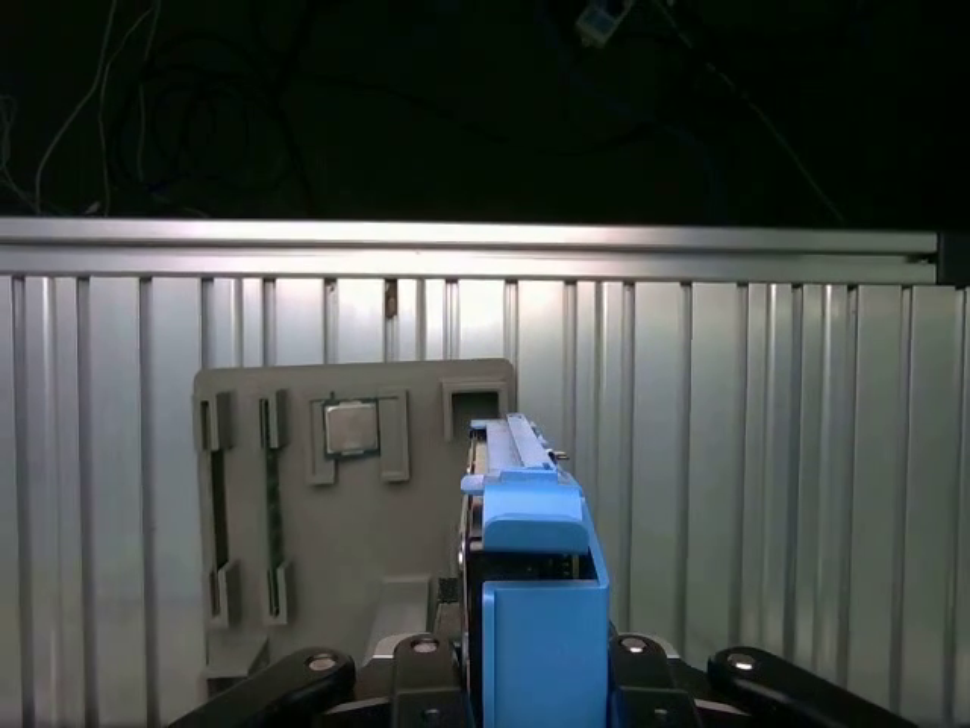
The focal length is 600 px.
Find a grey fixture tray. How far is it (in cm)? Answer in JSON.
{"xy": [305, 607], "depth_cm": 39.2}
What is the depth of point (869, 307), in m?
0.42
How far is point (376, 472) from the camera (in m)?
0.39
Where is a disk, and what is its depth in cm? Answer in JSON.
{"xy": [523, 584], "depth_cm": 10.4}
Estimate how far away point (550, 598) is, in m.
0.10
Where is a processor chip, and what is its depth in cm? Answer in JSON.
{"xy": [352, 428], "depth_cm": 38.1}
